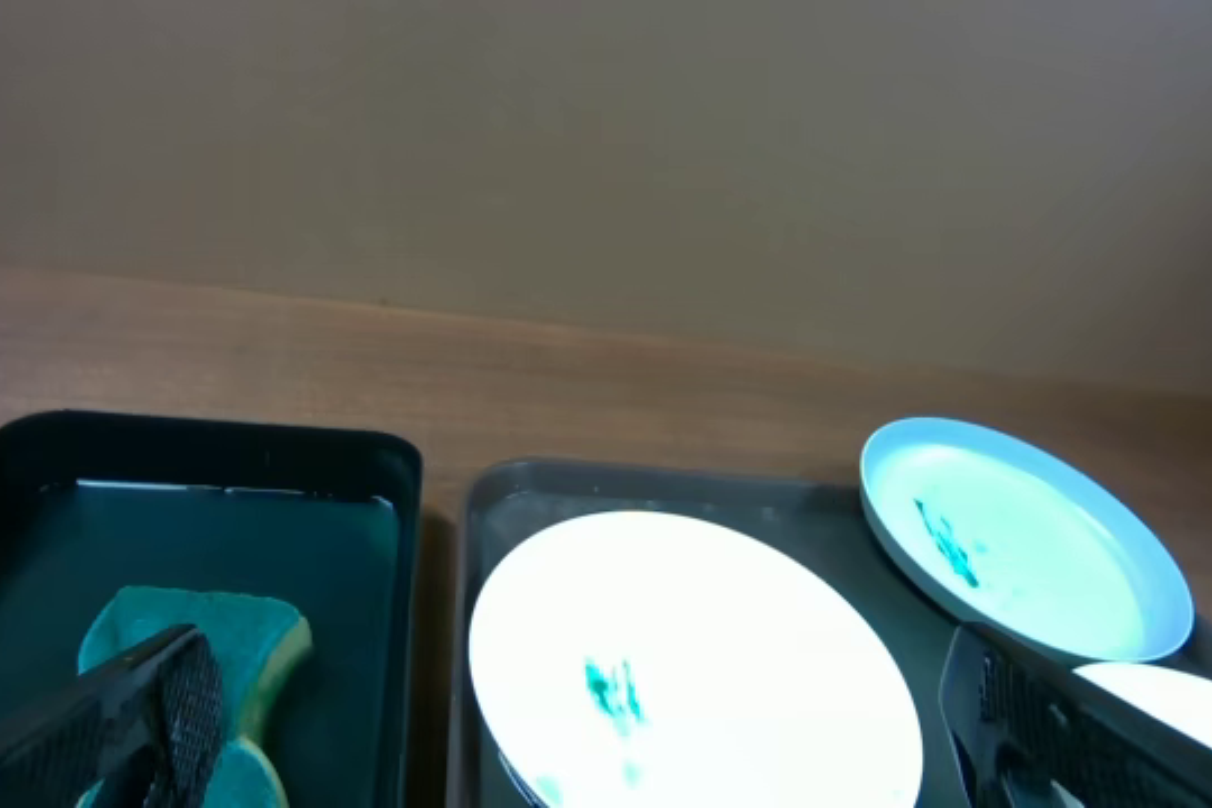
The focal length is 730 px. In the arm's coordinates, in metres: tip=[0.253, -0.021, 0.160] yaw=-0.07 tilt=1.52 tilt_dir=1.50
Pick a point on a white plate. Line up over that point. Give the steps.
White plate: pixel (687, 683)
Spot straight below the gripper: below the image
Offset right in the image ≈ 0.076 m
Offset up in the image ≈ 0.149 m
Image right, in the arm's axes = (cos(yaw), sin(yaw)) = (cos(-0.07), sin(-0.07)) = (0.998, -0.070)
Image up, in the arm's axes = (-sin(yaw), cos(yaw)) = (0.070, 0.998)
Move = offset right × image right + offset up × image up = 0.076 × (0.998, -0.070) + 0.149 × (0.070, 0.998) = (0.086, 0.143) m
Goal = tip + move = (0.253, -0.021) + (0.086, 0.143) = (0.339, 0.122) m
Distance to move = √(0.086² + 0.143²) = 0.167 m
Lined up to begin with (within 0.02 m)? 0.167 ≥ 0.02, so no
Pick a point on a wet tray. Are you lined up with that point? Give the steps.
Wet tray: pixel (797, 515)
Spot straight below the gripper: below the image
Offset right in the image ≈ 0.161 m
Offset up in the image ≈ 0.288 m
Image right, in the arm's axes = (cos(yaw), sin(yaw)) = (cos(-0.07), sin(-0.07)) = (0.998, -0.070)
Image up, in the arm's axes = (-sin(yaw), cos(yaw)) = (0.070, 0.998)
Move = offset right × image right + offset up × image up = 0.161 × (0.998, -0.070) + 0.288 × (0.070, 0.998) = (0.181, 0.276) m
Goal = tip + move = (0.253, -0.021) + (0.181, 0.276) = (0.434, 0.255) m
Distance to move = √(0.181² + 0.276²) = 0.330 m
Lined up (within 0.02 m)? 0.330 ≥ 0.02, so no
